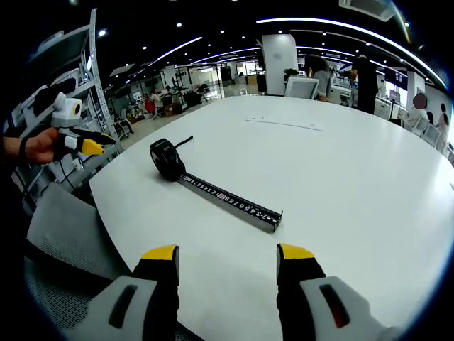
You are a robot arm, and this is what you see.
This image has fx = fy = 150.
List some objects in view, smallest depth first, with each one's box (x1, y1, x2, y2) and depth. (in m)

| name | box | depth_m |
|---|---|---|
| black tape measure | [150, 139, 282, 232] | 0.295 |
| white office chair | [284, 77, 319, 99] | 0.968 |
| green potted plant | [284, 68, 298, 82] | 2.847 |

